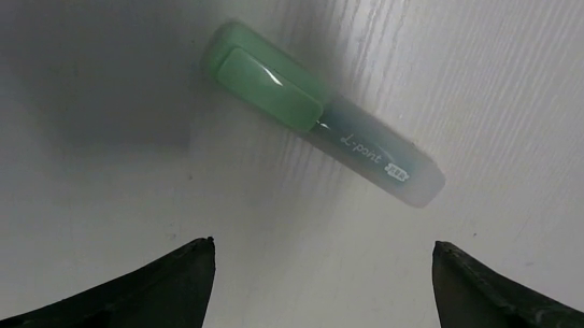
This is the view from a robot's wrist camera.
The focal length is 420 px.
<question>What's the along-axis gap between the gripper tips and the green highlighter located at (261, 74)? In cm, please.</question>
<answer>Close to 5.0 cm.</answer>
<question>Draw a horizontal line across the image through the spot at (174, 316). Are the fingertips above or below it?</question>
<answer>In the image, the fingertips are above the spot at (174, 316).</answer>
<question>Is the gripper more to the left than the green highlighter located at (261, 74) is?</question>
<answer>Nope</answer>
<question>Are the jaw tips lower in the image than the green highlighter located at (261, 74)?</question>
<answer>Yep.</answer>
